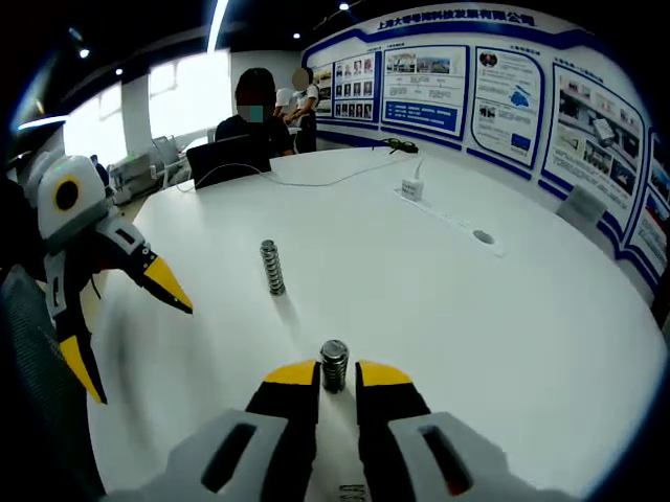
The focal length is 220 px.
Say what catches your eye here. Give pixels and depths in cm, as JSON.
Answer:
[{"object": "spring", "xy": [333, 364], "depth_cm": 10.8}]

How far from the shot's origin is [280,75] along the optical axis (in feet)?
10.68

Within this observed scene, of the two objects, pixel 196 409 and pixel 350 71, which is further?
pixel 350 71

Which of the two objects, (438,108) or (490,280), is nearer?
(490,280)

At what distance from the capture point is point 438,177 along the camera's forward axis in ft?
1.88

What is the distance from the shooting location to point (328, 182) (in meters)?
0.48

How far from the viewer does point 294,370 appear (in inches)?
3.40

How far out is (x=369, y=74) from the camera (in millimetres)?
2166

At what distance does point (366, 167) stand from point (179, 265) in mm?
532

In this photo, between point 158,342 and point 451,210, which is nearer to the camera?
point 158,342

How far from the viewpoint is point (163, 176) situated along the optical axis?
267.3cm

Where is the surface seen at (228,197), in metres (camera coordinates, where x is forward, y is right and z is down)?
(0.427, -0.239, -0.135)

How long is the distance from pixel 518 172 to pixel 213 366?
215.5 cm

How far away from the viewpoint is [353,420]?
120mm

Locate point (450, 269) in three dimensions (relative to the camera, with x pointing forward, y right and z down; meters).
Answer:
(0.247, 0.138, 0.013)

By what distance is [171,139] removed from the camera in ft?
9.36

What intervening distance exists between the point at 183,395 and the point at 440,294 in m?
0.26

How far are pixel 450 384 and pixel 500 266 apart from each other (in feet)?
0.68
